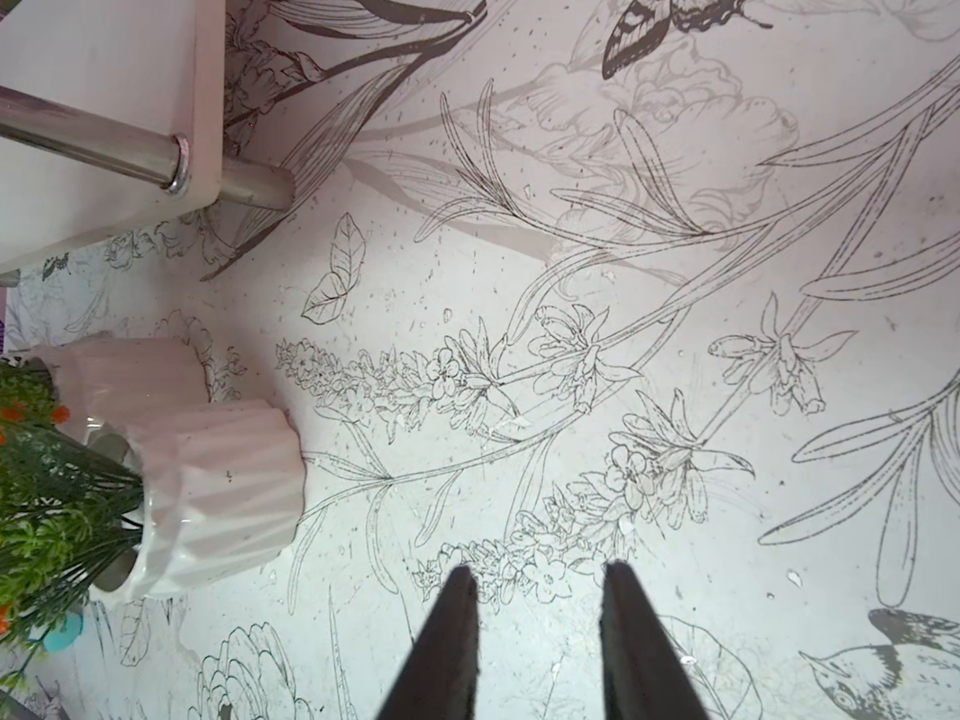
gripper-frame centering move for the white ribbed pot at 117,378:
0.258 m to the left and 0.111 m down
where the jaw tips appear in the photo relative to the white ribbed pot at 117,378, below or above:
below
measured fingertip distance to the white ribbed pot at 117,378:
0.353 m
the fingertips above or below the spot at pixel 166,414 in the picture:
below
